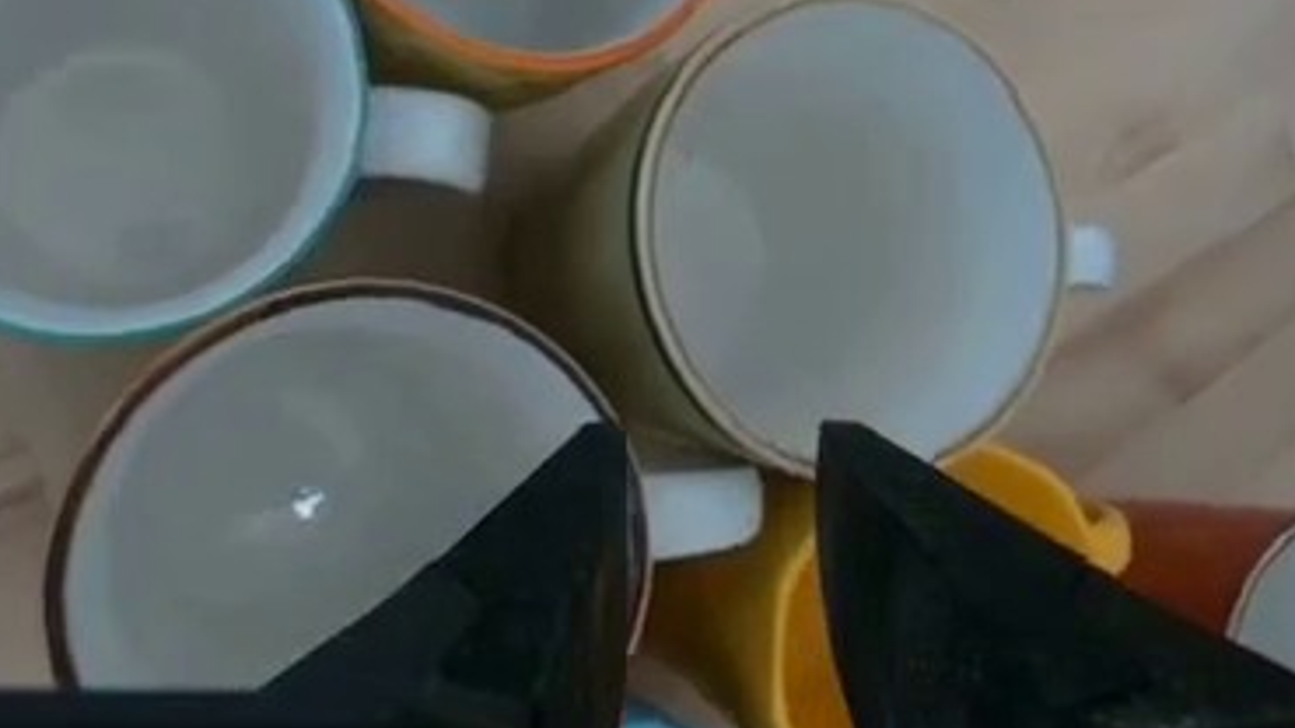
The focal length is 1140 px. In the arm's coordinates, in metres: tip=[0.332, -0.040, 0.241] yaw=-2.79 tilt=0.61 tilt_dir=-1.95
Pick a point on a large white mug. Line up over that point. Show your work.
Large white mug: at (334, 428)
Where the gripper would land: (460, 447)
Offset right in the image ~ -0.019 m
Offset up in the image ~ 0.004 m
Image right, in the arm's axes = (cos(yaw), sin(yaw)) = (cos(-2.79), sin(-2.79)) = (-0.939, -0.344)
Image up, in the arm's axes = (-sin(yaw), cos(yaw)) = (0.344, -0.939)
Move = offset right * image right + offset up * image up = -0.019 * (-0.939, -0.344) + 0.004 * (0.344, -0.939) = (0.019, 0.003) m
Goal = tip + move = (0.332, -0.040) + (0.019, 0.003) = (0.351, -0.037) m
Distance to move = sqrt(0.019**2 + 0.003**2) = 0.019 m
Lined up to begin with (within 0.02 m)? 0.019 < 0.02, so yes
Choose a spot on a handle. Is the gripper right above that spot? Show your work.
Handle: at (428, 134)
Where the gripper would land: (460, 447)
Offset right in the image ~ -0.004 m
Offset up in the image ~ 0.057 m
Image right, in the arm's axes = (cos(yaw), sin(yaw)) = (cos(-2.79), sin(-2.79)) = (-0.939, -0.344)
Image up, in the arm's axes = (-sin(yaw), cos(yaw)) = (0.344, -0.939)
Move = offset right * image right + offset up * image up = -0.004 * (-0.939, -0.344) + 0.057 * (0.344, -0.939) = (0.023, -0.052) m
Goal = tip + move = (0.332, -0.040) + (0.023, -0.052) = (0.355, -0.092) m
Distance to move = sqrt(0.023**2 + (-0.052)**2) = 0.057 m
Lined up (within 0.02 m)? 0.057 >= 0.02, so no
